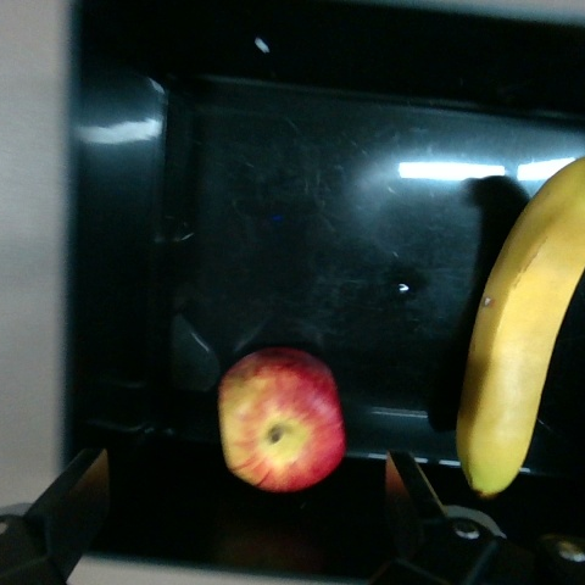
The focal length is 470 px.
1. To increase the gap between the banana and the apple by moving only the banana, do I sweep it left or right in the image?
right
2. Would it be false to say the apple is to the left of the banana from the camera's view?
no
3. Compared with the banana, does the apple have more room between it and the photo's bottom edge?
no
